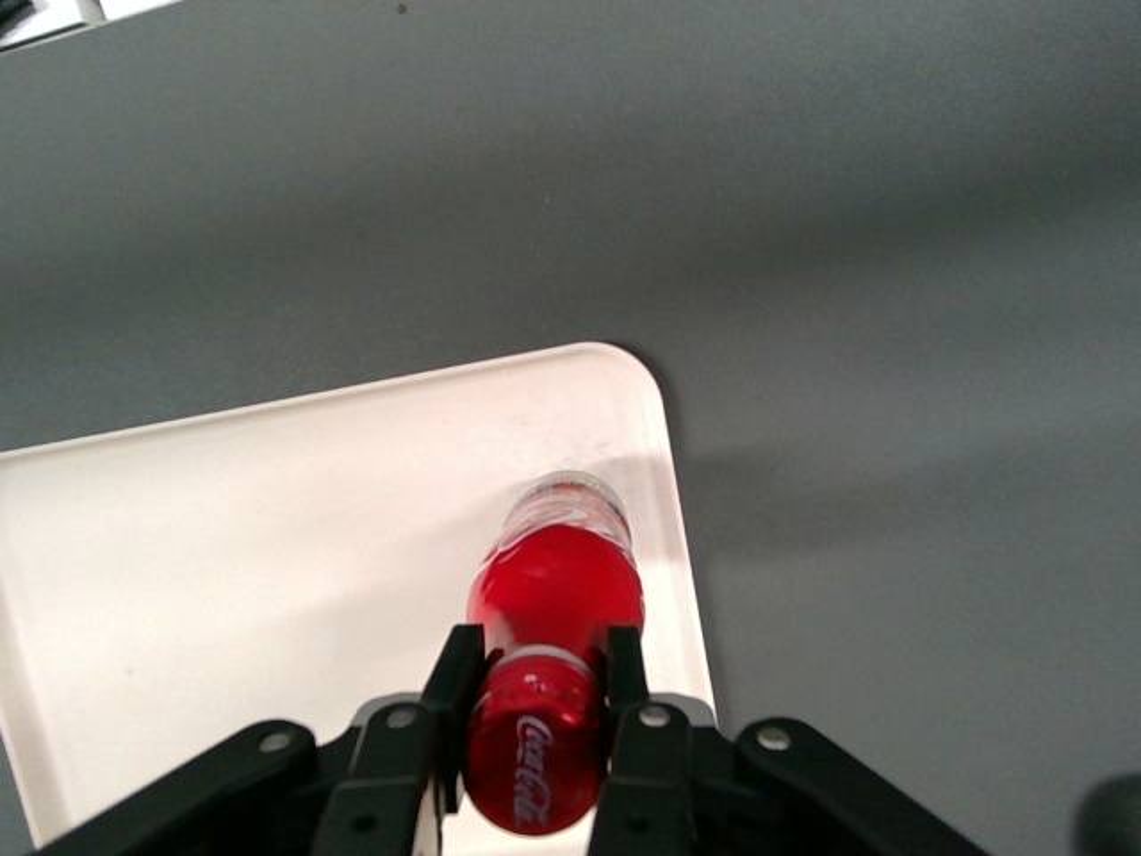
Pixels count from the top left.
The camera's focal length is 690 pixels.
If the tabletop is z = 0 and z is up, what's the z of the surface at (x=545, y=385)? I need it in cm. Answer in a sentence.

The surface at (x=545, y=385) is 0.0 centimeters above the tabletop.

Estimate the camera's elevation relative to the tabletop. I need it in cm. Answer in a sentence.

The lens's height over the tabletop is 33.1 centimeters.

